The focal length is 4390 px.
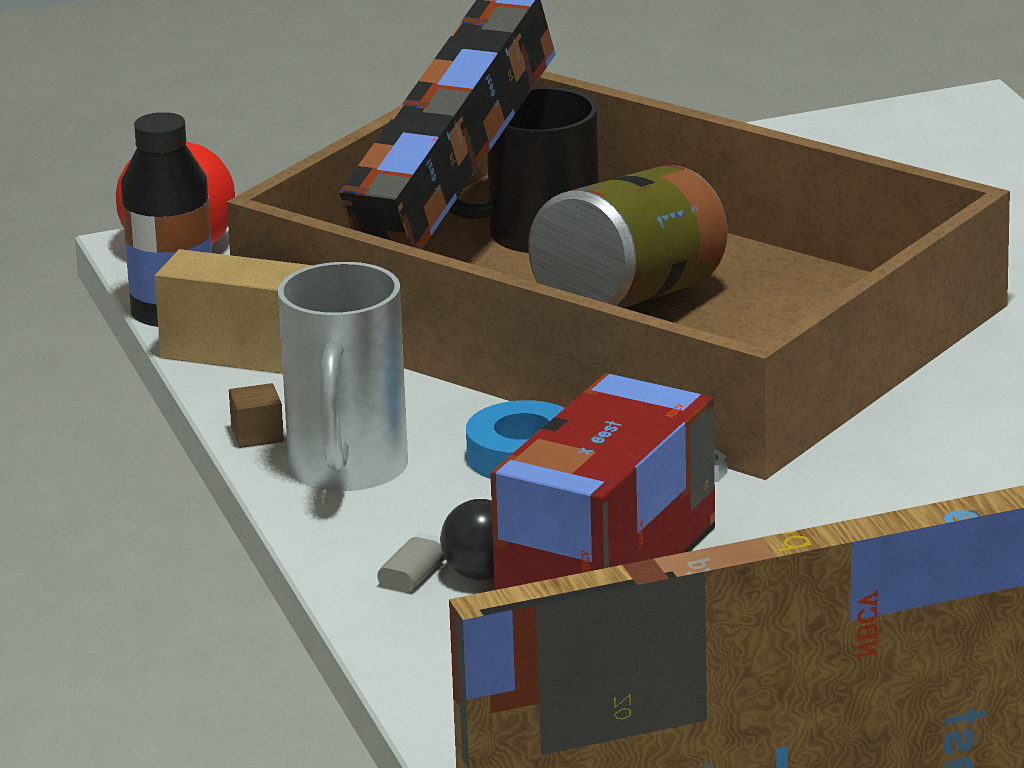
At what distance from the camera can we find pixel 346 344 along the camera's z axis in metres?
2.381

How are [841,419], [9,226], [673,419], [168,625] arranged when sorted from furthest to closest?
[9,226]
[168,625]
[841,419]
[673,419]

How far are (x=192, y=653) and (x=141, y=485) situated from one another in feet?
0.990

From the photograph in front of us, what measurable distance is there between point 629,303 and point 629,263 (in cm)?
3.8

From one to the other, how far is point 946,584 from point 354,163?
2.367 ft

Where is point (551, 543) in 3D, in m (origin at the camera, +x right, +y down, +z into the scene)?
(0.020, 0.082, 2.267)

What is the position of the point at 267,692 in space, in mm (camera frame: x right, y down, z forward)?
(-198, 250, 3550)

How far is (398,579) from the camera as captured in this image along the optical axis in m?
2.317

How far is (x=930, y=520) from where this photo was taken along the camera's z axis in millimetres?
2039

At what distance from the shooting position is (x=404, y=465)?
244.1 centimetres

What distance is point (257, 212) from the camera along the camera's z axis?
8.453 feet

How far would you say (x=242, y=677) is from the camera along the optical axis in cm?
357.3

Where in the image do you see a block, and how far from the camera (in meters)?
(256,415), 2.464 meters

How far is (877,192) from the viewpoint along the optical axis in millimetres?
2615

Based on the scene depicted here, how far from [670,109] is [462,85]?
5.91 inches

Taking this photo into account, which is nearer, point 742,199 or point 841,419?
point 841,419

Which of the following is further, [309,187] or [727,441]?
[309,187]

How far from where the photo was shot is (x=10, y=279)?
4.259m
